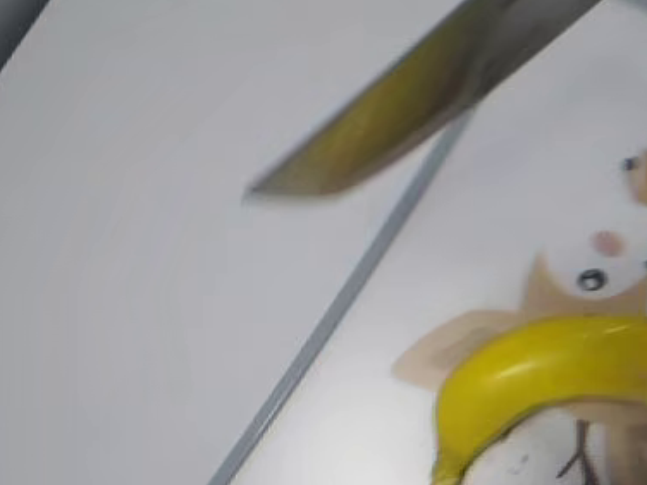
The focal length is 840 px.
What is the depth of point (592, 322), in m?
0.33
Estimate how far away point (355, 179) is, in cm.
38.8
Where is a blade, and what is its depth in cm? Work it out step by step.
Pixel: (527, 4)
Edges: (416, 44), (469, 108)
Span in the image = √((469 − 416)² + (108 − 44)²) = 83 px
Physical span ≈ 4.0 cm
Distance from the camera = focal length × physical span / span in the image = 840 × 4.0 / 83 = 40.5 cm
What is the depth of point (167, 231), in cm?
40.3
